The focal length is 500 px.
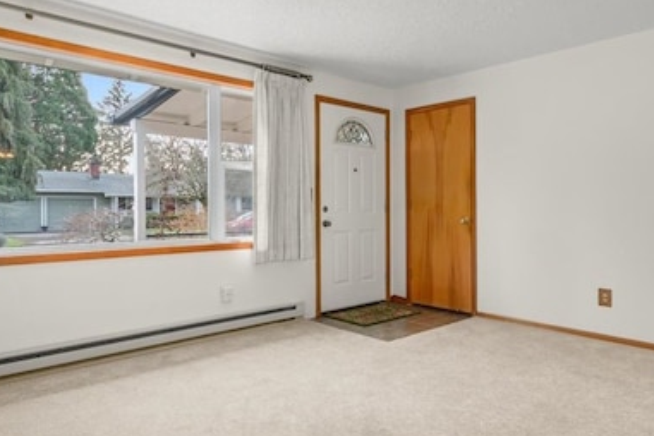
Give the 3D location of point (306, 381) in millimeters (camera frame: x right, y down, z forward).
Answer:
(-103, 993, 3115)

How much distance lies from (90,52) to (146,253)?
4.79 feet

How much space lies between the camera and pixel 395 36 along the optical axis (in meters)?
3.77

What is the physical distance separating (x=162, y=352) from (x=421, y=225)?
2.79 metres

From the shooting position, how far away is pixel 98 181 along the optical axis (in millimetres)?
3797

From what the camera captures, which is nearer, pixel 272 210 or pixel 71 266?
pixel 71 266

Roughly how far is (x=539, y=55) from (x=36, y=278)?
4148 millimetres

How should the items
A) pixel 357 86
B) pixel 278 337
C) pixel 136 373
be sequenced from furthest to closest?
1. pixel 357 86
2. pixel 278 337
3. pixel 136 373

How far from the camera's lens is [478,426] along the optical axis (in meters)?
2.38

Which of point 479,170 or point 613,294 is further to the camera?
point 479,170

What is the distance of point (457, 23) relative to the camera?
3437 millimetres

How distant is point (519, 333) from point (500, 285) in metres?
0.59

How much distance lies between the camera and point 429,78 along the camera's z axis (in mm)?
5012

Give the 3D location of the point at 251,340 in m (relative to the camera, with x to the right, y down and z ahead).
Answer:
(-0.57, 0.96, 4.09)

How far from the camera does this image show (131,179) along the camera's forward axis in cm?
395

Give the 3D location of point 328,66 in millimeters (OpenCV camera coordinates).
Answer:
(39, -1449, 4678)

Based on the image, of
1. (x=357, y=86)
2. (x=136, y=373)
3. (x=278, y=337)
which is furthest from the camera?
(x=357, y=86)

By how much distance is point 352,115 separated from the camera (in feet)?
17.0

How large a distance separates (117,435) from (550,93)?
12.7 feet

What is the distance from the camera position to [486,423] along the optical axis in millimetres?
2413

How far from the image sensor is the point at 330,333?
424 cm

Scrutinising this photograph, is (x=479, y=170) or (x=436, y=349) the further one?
(x=479, y=170)

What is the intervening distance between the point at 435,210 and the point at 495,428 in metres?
3.01
